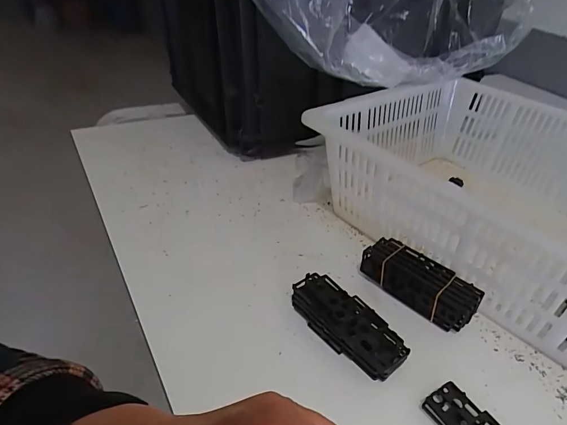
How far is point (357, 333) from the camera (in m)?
0.356
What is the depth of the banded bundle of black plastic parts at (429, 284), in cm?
42.2
